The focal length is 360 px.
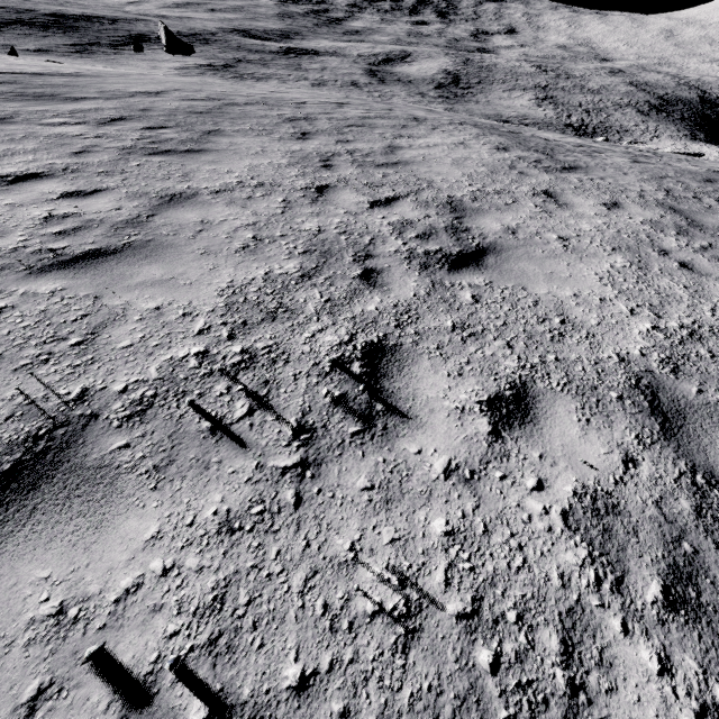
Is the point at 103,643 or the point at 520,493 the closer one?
the point at 103,643

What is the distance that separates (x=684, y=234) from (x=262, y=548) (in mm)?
7084

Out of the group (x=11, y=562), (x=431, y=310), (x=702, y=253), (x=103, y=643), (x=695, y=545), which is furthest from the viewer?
(x=702, y=253)

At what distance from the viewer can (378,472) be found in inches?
82.3

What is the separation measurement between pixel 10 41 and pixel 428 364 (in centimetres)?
8592

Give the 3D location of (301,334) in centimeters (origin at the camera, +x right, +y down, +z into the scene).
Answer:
(-48, -21, 299)

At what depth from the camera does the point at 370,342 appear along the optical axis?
2988 mm

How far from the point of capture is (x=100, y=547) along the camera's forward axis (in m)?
1.68

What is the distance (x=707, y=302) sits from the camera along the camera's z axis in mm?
3891

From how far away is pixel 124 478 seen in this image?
195 centimetres

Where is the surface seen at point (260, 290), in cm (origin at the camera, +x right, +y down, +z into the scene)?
(-90, -63, 327)

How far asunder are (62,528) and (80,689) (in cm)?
70

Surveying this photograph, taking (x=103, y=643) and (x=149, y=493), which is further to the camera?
(x=149, y=493)

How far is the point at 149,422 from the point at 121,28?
103 m

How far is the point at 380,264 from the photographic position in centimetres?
404

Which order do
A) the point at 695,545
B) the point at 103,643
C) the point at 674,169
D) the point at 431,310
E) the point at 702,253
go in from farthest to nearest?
the point at 674,169
the point at 702,253
the point at 431,310
the point at 695,545
the point at 103,643

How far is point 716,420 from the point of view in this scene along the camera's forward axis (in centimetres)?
260

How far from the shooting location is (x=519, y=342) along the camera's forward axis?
3.15 meters

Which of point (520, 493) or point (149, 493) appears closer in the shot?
point (149, 493)

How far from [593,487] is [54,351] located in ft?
12.2

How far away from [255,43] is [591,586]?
10745 centimetres

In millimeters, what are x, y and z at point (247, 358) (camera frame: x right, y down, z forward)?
(-846, -4, 2721)

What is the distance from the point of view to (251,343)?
2.86m
